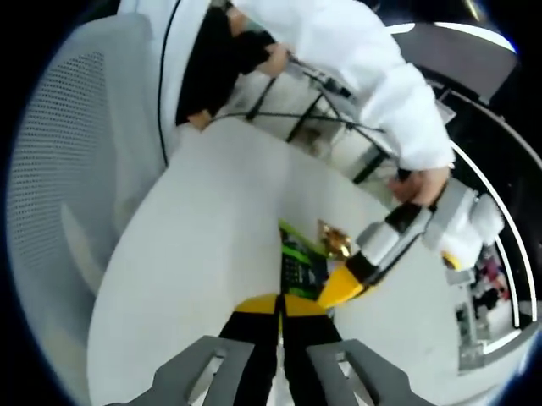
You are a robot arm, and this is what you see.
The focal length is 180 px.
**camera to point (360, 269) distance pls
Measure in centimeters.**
15.0 centimeters.

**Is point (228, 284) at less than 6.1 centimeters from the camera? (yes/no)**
No.

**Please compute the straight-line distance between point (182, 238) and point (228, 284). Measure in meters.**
0.061 meters.

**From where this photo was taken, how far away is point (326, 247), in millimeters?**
243 millimeters.

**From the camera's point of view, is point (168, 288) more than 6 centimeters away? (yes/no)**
Yes.

